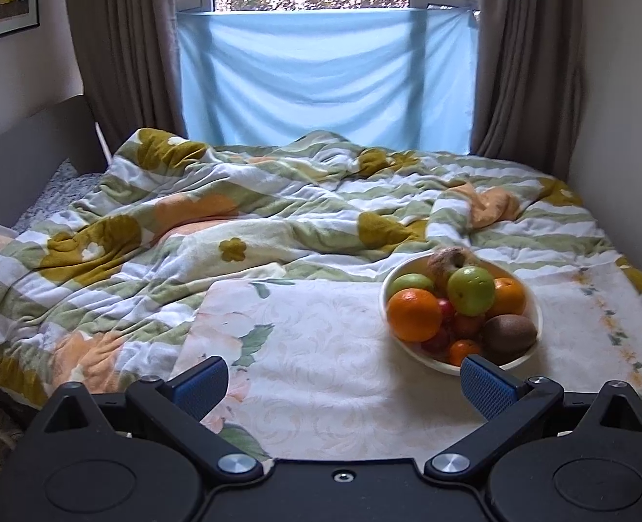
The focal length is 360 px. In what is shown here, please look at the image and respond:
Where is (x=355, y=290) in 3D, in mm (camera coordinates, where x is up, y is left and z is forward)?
(-39, -44, 469)

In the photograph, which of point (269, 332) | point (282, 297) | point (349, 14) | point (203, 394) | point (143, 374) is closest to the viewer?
point (203, 394)

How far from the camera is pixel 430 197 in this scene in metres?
0.991

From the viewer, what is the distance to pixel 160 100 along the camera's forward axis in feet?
4.328

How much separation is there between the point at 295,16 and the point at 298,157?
0.655m

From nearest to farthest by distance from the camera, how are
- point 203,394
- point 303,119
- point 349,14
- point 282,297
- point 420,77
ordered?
1. point 203,394
2. point 282,297
3. point 349,14
4. point 420,77
5. point 303,119

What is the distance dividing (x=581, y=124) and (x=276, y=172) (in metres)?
1.191

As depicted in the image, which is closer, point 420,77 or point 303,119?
point 420,77

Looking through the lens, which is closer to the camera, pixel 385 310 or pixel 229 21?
pixel 385 310

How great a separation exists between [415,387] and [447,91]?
4.733 feet

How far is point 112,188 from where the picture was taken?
3.257 ft

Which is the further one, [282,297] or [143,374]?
[143,374]

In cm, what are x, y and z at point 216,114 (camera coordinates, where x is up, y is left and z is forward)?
(67.4, 48.6, 153.3)

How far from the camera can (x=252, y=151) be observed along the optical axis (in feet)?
4.435

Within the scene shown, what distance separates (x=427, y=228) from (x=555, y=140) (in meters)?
0.961

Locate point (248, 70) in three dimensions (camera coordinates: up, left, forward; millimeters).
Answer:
(832, 327, 1412)

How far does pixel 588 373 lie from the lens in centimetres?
32.4

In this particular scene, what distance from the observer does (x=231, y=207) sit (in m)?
0.959

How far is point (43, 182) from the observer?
1.047m

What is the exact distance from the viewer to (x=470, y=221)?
0.890m

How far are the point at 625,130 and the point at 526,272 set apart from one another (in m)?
0.738

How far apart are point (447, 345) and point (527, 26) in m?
1.336

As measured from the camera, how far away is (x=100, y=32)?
1099 millimetres
